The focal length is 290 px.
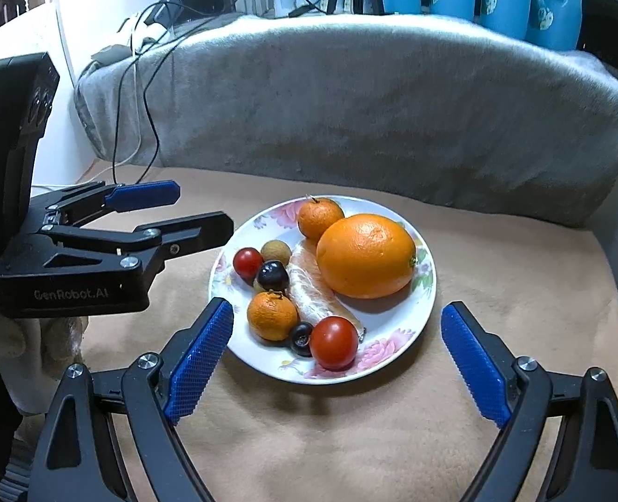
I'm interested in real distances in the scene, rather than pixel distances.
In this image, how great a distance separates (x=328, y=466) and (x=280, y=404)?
0.056m

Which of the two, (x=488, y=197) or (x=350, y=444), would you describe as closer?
(x=350, y=444)

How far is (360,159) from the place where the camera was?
0.291 meters

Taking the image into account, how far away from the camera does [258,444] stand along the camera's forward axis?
163 millimetres

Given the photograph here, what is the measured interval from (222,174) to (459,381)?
0.365 meters

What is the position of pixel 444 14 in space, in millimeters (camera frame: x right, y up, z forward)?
(212, 381, 304)

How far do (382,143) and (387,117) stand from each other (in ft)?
0.100

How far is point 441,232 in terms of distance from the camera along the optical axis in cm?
26.7

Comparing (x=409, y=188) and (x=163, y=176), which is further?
(x=163, y=176)

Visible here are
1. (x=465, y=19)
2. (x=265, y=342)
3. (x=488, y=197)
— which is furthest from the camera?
(x=465, y=19)

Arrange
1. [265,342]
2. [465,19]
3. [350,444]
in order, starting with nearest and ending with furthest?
[350,444], [265,342], [465,19]

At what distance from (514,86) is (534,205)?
138 millimetres

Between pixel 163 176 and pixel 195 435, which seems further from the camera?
pixel 163 176

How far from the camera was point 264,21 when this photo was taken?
23.9 cm

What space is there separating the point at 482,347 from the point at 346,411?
0.126 metres

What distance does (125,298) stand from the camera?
0.094 m

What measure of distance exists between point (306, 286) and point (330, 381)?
7.7 centimetres

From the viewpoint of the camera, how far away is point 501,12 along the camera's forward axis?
0.248 meters

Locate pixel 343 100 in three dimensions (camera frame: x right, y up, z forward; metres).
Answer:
(0.031, 0.143, 0.245)

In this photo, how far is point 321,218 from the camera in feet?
0.775

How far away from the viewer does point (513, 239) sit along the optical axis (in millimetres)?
244

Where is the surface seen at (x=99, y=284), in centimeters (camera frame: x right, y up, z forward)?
(-8.0, -1.5, 8.8)

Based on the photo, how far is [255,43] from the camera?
222mm
